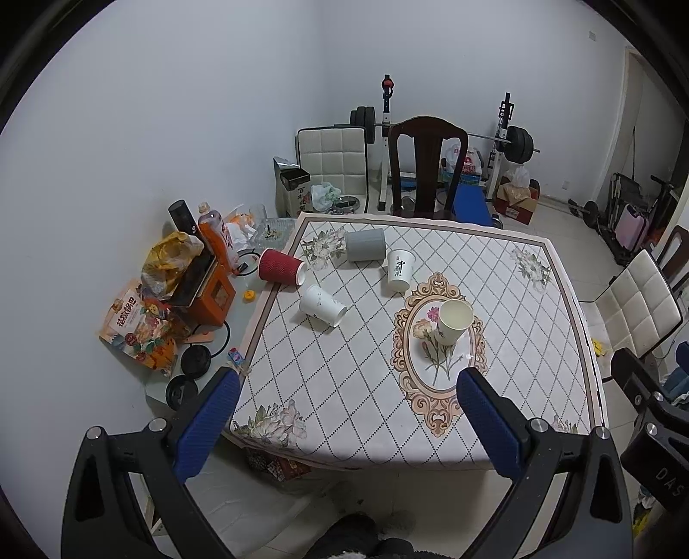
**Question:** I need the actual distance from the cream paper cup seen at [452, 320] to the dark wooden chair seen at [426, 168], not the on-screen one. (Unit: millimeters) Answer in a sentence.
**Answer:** The Euclidean distance from the cream paper cup seen at [452, 320] to the dark wooden chair seen at [426, 168] measures 1065 mm.

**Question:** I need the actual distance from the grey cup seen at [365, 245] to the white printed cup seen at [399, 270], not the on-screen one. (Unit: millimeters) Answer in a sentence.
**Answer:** The Euclidean distance from the grey cup seen at [365, 245] to the white printed cup seen at [399, 270] measures 116 mm.

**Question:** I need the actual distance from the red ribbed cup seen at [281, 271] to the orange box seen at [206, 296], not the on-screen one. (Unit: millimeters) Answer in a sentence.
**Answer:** The Euclidean distance from the red ribbed cup seen at [281, 271] to the orange box seen at [206, 296] measures 196 mm.

